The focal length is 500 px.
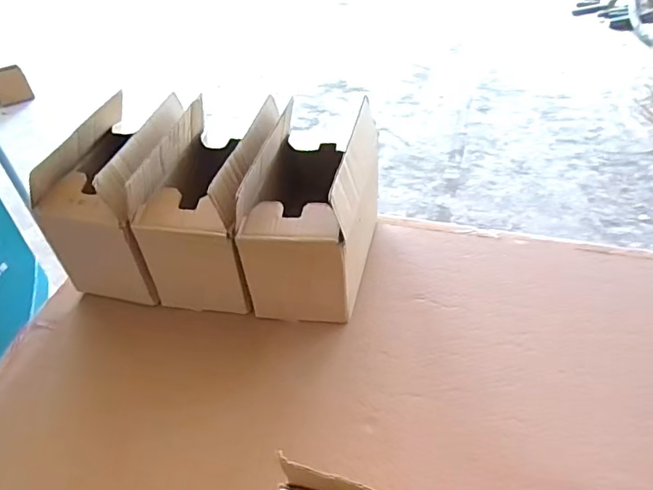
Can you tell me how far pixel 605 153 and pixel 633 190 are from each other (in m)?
0.25

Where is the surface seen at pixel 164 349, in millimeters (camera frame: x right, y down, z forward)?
(-219, 142, 677)

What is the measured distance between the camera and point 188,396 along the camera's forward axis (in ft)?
2.11

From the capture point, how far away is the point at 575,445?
1.800 feet

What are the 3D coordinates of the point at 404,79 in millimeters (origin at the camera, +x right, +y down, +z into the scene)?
(422, -904, 2764)

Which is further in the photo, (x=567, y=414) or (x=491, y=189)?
(x=491, y=189)

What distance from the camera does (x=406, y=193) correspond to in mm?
2076

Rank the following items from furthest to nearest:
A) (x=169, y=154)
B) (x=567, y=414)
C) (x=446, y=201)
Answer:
(x=446, y=201)
(x=169, y=154)
(x=567, y=414)

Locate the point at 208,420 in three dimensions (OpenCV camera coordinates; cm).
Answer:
(-14.8, 22.0, 62.8)

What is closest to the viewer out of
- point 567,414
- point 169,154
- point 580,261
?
point 567,414

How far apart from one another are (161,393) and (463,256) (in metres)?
0.46

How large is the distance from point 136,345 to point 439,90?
7.858 ft

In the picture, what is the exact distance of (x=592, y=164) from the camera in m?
2.19

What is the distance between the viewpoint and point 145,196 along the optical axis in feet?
2.08

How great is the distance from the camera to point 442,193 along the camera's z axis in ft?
6.85

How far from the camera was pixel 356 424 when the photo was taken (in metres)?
0.59

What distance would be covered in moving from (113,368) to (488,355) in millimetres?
484

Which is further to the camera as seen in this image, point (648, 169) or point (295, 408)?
point (648, 169)

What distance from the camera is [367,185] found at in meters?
0.65

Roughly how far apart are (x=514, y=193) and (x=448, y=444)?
169.7cm

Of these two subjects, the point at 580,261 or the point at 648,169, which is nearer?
the point at 580,261

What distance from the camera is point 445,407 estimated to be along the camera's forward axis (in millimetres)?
600

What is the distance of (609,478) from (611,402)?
0.08 meters
